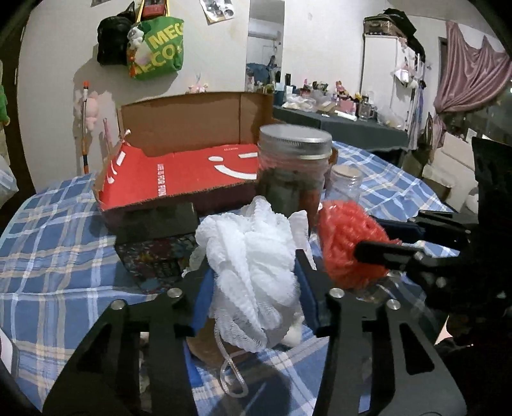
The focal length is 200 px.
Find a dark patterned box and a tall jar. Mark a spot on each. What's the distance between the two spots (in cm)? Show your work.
Dark patterned box: at (154, 256), depth ≈ 12.9 cm
Tall jar: at (293, 170), depth ≈ 13.1 cm
Offset across the image ≈ 11.8 cm
Depth offset = 13.1 − 12.9 = 0.2 cm
Distance = √(offset across the image² + depth offset²) = √(11.8² + 0.2²) = 11.8 cm
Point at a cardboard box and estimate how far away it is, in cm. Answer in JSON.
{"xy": [192, 118], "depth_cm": 40.8}
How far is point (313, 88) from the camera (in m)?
1.337
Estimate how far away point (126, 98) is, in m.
0.900
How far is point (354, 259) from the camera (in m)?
0.129
